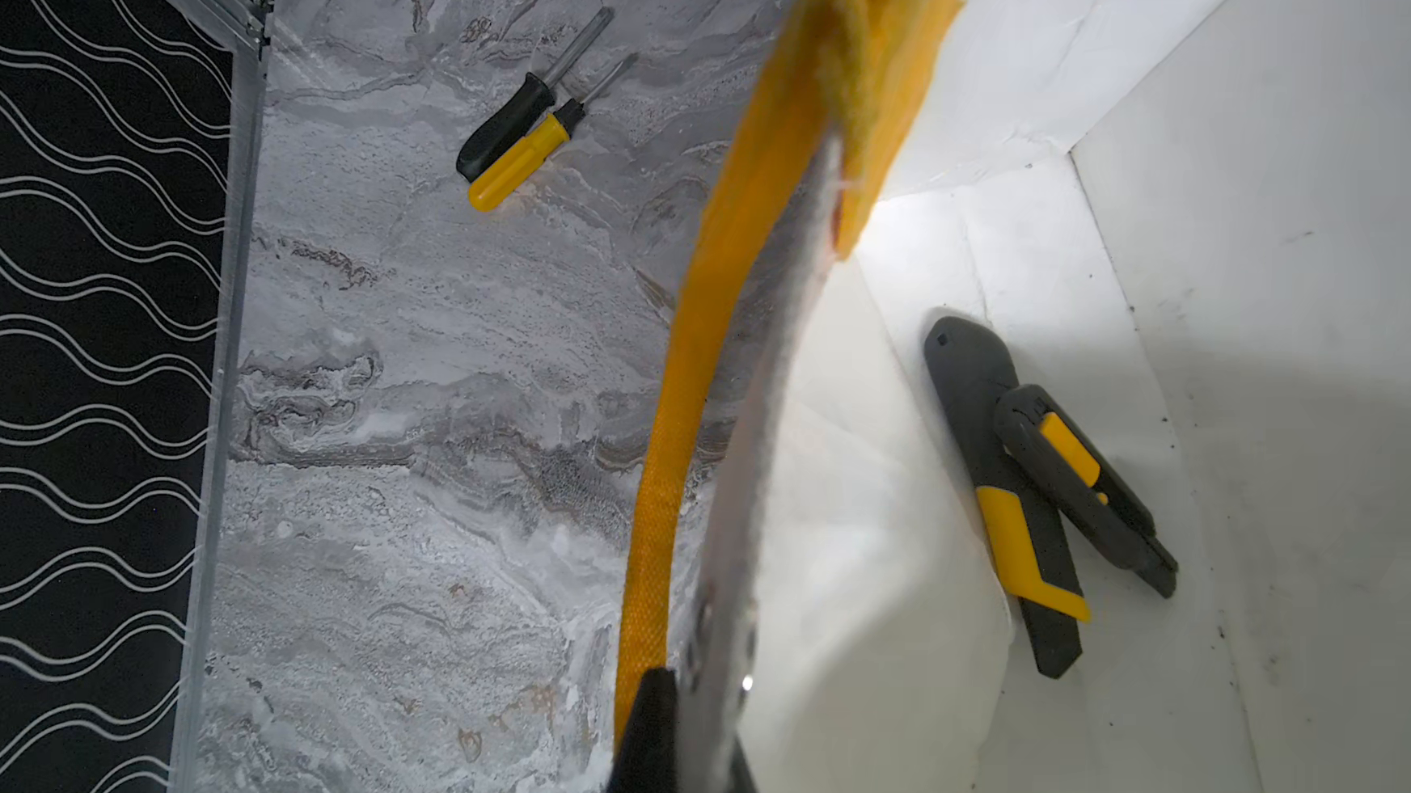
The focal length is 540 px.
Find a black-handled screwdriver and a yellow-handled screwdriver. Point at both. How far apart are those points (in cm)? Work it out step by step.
Black-handled screwdriver: at (532, 100), depth ≈ 34.9 cm
Yellow-handled screwdriver: at (521, 161), depth ≈ 34.6 cm
Difference across the image ≈ 3.8 cm
Depth difference = 34.9 - 34.6 = 0.3 cm
Straight-line distance = √(difference across the image² + depth difference²) = √(3.8² + 0.3²) = 3.8 cm
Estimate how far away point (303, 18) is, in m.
0.424
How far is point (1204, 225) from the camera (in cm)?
23.6
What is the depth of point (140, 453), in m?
0.359
